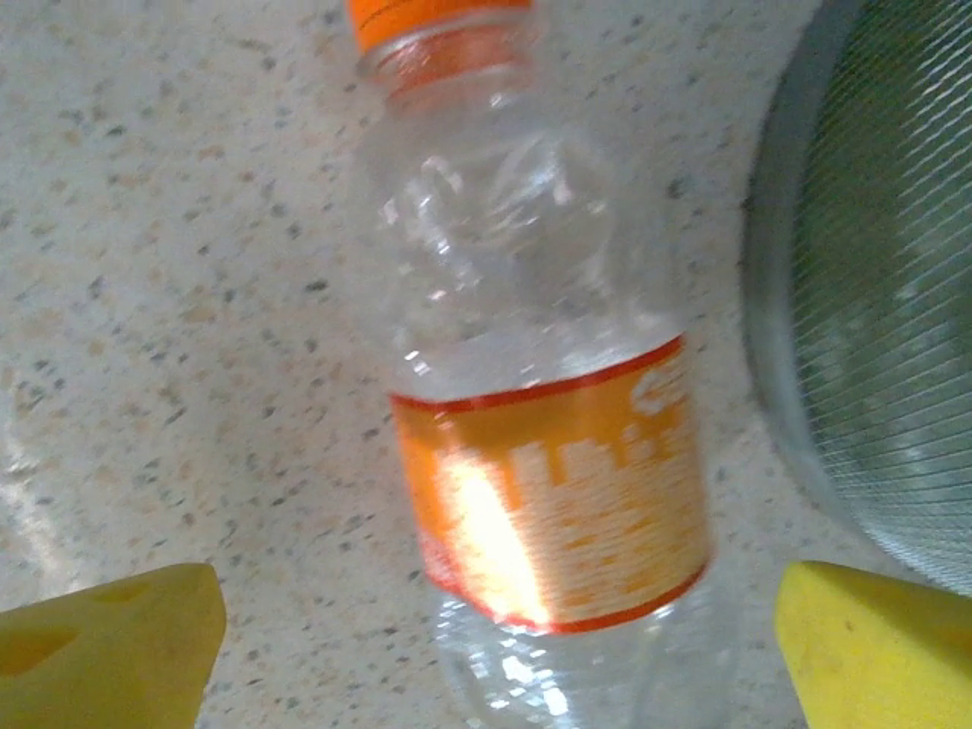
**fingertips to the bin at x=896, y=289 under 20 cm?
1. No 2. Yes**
2

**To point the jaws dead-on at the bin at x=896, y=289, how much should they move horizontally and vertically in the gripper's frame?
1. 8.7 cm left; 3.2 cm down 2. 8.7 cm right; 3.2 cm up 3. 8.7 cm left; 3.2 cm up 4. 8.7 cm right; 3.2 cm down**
2

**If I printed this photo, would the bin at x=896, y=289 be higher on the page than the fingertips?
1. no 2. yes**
2

